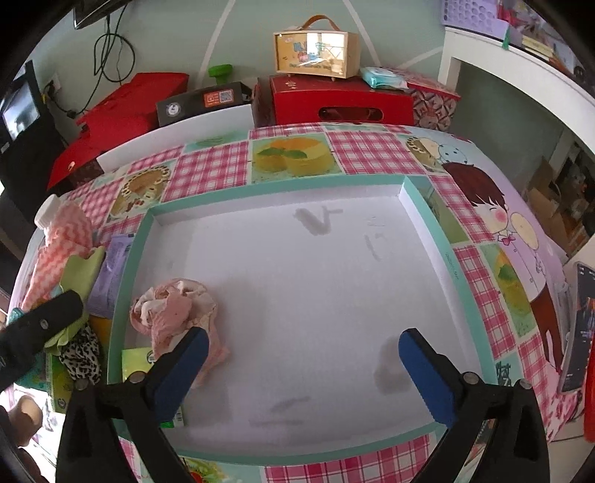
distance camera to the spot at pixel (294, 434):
123 mm
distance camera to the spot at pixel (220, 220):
225 mm
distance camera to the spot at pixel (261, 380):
145 mm
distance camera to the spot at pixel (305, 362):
151 mm
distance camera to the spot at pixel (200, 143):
328 mm
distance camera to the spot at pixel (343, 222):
218 mm
